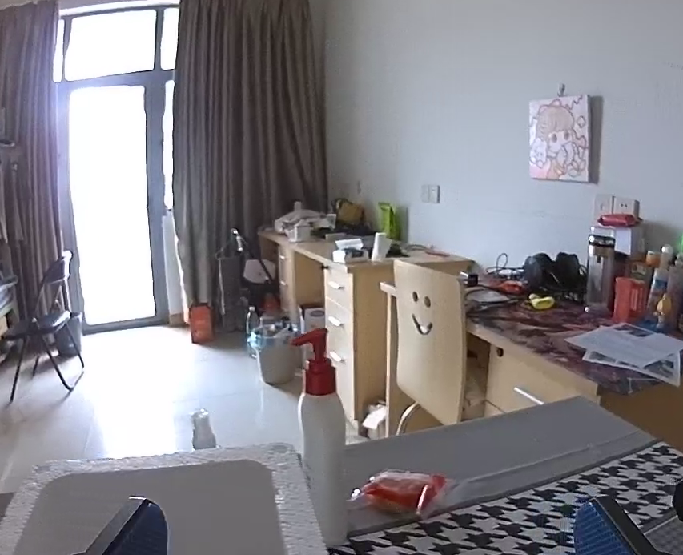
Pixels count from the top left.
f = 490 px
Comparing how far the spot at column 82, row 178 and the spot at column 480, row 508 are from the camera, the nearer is the spot at column 480, row 508.
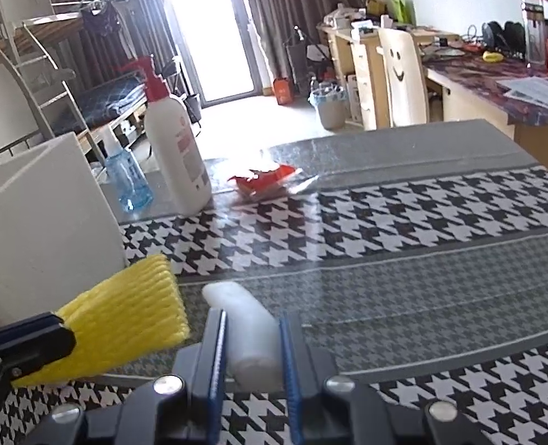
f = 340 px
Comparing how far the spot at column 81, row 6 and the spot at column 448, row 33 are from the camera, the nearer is the spot at column 448, row 33.
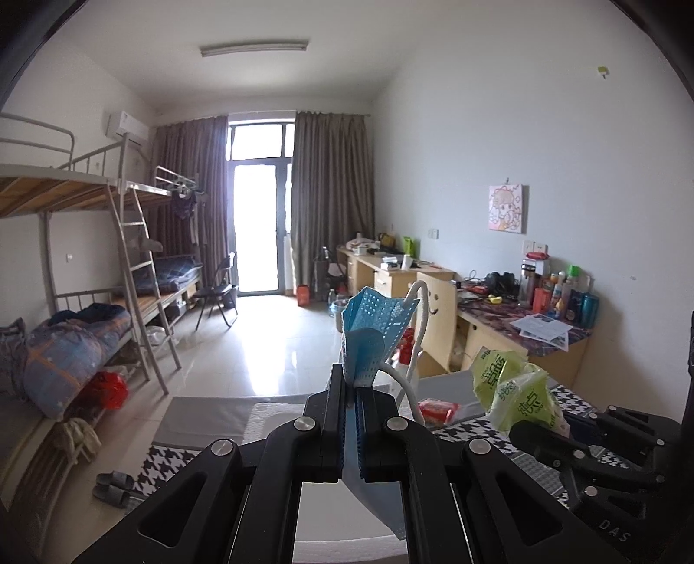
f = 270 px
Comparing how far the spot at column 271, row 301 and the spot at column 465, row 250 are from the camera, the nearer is the spot at column 465, row 250.
